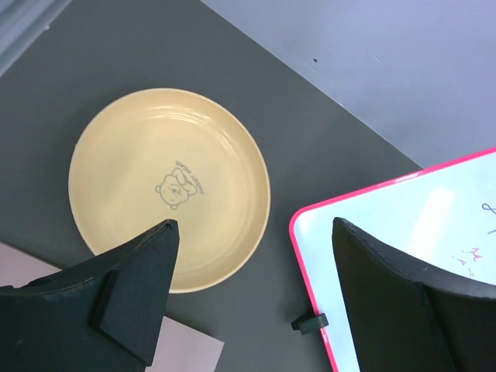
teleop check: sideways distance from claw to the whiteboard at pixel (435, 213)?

200 mm right

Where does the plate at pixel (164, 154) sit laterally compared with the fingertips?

92 mm left

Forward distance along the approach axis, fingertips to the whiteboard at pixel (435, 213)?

Approximately 111 mm

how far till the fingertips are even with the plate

Approximately 142 mm

